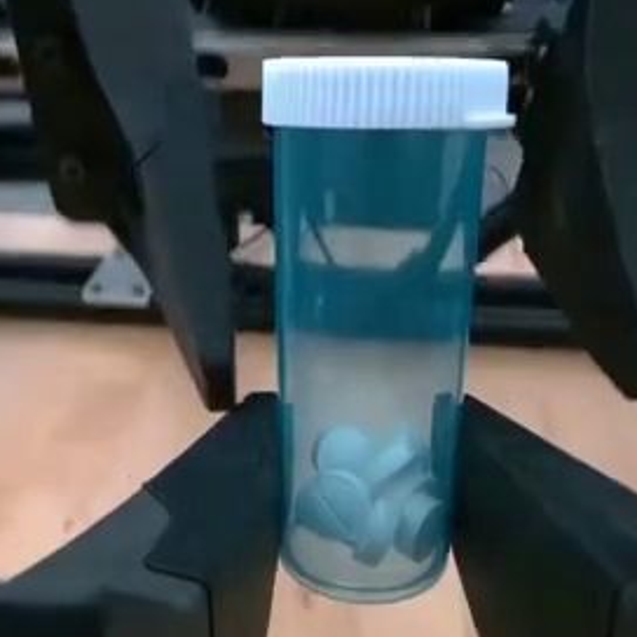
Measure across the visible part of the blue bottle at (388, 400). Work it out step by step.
True span ≈ 6.1 cm
Endpoints: (388, 59), (388, 603)
Span in pixels = 603 - 59 = 544 px
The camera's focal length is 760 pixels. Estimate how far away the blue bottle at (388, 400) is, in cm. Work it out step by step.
Depth = focal length * true span / span in pixels = 760 * 6.1 / 544 = 8.5 cm
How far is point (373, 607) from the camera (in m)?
0.349
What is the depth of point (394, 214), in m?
0.078
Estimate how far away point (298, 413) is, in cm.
8.9
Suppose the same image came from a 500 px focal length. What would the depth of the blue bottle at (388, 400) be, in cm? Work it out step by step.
Depth = focal length * true span / span in pixels = 500 * 6.1 / 544 = 5.6 cm
